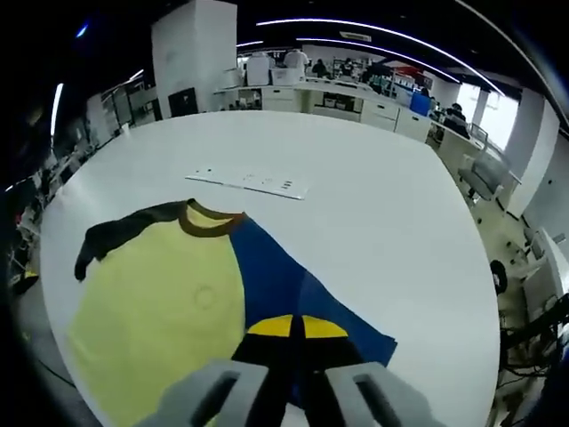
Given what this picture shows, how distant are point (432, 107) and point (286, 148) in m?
2.180

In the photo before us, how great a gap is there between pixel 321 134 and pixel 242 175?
310 millimetres

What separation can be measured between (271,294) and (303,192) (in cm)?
20.5

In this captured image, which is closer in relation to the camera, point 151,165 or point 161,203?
point 161,203

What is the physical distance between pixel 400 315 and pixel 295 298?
13.3 centimetres

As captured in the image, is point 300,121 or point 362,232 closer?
point 362,232

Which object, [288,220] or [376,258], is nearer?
[376,258]

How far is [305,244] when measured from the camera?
26.9 centimetres

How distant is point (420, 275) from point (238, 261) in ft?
0.839

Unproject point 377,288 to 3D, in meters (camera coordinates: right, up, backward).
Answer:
(0.109, -0.078, -0.216)

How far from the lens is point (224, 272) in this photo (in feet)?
0.712

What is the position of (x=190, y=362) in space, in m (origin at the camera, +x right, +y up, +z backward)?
(-0.112, -0.148, -0.144)

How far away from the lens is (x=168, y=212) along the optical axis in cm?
29.6

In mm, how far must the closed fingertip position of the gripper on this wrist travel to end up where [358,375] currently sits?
78

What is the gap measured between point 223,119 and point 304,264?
739mm

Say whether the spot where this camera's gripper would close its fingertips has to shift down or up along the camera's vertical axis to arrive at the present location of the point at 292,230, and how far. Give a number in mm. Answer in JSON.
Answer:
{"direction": "up", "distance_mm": 51}

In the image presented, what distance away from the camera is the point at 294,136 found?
517mm

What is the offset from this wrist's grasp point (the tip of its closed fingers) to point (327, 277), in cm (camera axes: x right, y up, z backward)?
(3.3, -0.9, -10.6)

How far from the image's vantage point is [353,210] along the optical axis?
1.037ft

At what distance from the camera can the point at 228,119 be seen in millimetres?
666

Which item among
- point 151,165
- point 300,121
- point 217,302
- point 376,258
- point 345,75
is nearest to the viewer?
point 217,302

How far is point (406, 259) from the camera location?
0.798ft

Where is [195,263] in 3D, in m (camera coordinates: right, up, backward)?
(-0.131, -0.048, -0.224)

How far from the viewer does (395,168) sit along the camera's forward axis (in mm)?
424

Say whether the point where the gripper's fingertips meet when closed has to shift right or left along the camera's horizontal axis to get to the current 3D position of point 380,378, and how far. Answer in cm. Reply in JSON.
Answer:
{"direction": "right", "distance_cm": 2.0}

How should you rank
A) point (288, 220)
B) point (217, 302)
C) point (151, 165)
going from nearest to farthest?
point (217, 302) < point (288, 220) < point (151, 165)

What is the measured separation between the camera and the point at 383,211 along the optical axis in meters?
0.316
